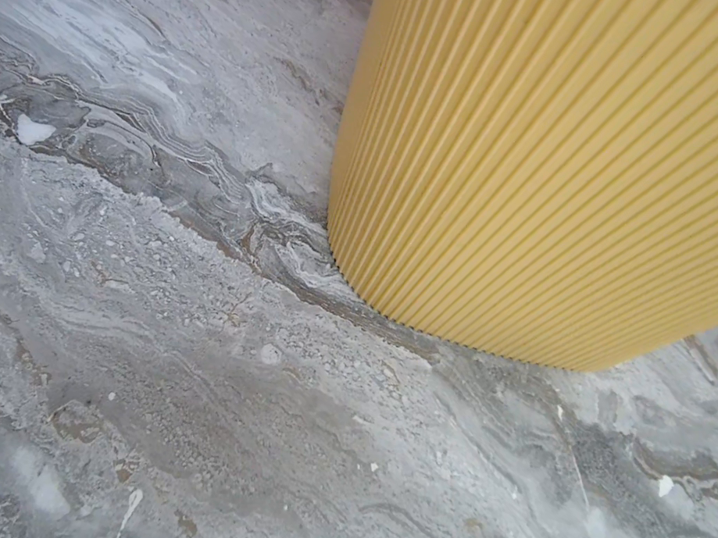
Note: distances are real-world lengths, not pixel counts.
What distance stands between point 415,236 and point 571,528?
15.7 cm

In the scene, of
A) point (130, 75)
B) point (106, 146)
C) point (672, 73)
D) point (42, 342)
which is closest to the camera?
point (672, 73)

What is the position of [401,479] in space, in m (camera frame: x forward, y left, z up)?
(0.253, -0.018, -0.094)

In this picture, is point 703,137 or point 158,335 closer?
point 703,137

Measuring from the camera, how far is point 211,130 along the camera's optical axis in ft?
1.03

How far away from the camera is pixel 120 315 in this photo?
24.5 cm

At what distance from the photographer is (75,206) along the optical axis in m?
0.26

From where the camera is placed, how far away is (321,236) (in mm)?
303

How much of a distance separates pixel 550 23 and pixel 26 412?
23.7 centimetres

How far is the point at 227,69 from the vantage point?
1.127ft

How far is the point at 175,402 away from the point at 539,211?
0.17 metres

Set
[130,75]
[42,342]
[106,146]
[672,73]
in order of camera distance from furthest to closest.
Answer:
1. [130,75]
2. [106,146]
3. [42,342]
4. [672,73]

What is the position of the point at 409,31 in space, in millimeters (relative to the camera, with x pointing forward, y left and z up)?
(188, -16, 77)

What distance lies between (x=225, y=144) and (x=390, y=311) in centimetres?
13.7

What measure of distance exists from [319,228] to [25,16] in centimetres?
22.9

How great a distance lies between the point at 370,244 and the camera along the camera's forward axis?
0.26 m

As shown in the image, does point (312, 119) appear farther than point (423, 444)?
Yes

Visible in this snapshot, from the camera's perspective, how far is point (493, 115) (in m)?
0.17

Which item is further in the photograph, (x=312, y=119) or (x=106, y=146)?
(x=312, y=119)

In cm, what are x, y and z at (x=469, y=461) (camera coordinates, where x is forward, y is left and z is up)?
(26.8, -5.2, -8.9)

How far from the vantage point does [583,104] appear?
0.518 feet

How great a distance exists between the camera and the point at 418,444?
10.39 inches
